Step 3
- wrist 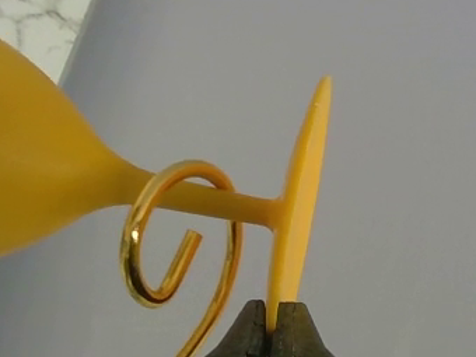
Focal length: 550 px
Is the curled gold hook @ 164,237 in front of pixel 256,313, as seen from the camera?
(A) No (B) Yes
(A) No
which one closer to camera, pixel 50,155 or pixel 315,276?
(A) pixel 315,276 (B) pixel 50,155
(B) pixel 50,155
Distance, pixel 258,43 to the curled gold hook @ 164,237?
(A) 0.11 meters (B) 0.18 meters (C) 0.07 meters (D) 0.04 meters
(B) 0.18 meters
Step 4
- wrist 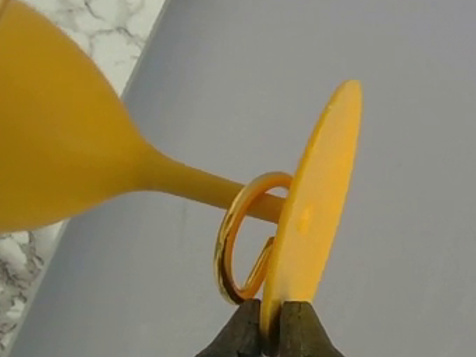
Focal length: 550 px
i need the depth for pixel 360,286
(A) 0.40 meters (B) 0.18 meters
(A) 0.40 meters
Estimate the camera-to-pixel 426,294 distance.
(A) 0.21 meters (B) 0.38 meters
(B) 0.38 meters
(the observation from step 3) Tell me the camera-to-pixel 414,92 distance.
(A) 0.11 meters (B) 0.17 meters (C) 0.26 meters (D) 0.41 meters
(D) 0.41 meters
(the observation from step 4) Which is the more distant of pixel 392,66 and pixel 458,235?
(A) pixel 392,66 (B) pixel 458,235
(A) pixel 392,66
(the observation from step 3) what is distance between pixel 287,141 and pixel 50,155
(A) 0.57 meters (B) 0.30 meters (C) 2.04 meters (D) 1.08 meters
(B) 0.30 meters
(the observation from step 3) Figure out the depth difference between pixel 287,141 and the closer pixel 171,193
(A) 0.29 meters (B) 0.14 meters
(A) 0.29 meters
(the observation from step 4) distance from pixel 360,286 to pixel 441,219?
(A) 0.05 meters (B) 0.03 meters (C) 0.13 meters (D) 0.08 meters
(D) 0.08 meters
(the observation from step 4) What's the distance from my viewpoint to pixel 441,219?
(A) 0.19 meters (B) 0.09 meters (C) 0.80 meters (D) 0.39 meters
(D) 0.39 meters
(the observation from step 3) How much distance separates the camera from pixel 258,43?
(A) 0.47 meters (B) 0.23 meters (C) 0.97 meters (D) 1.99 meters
(A) 0.47 meters
